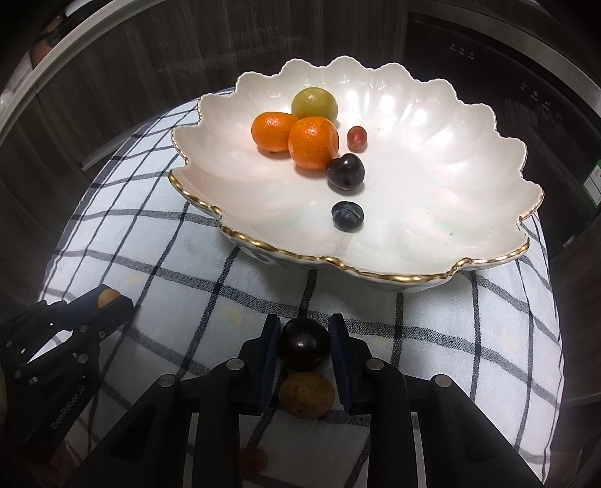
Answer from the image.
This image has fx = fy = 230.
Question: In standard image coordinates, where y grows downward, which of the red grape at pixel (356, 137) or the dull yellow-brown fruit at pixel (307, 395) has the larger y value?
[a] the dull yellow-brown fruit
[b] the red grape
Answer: a

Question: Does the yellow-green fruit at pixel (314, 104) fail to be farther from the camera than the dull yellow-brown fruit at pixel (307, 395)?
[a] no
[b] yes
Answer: a

